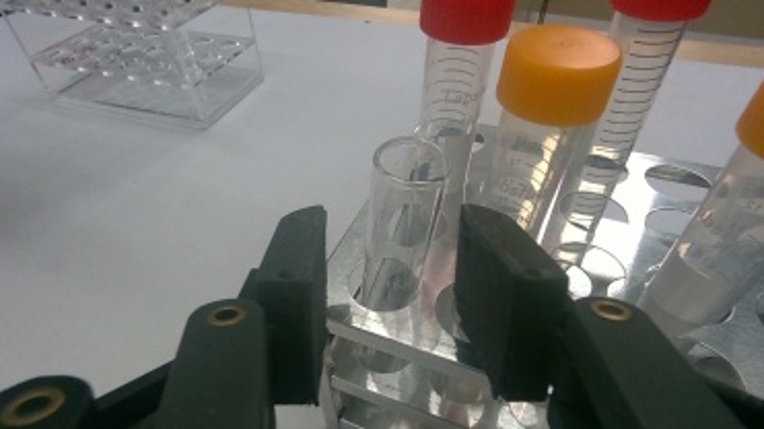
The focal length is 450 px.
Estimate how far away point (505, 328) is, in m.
0.075
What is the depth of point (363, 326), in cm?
10.7
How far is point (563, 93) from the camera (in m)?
0.080
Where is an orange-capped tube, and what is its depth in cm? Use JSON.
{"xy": [561, 60], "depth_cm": 8.0}
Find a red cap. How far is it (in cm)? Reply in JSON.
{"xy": [458, 21], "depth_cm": 9.7}
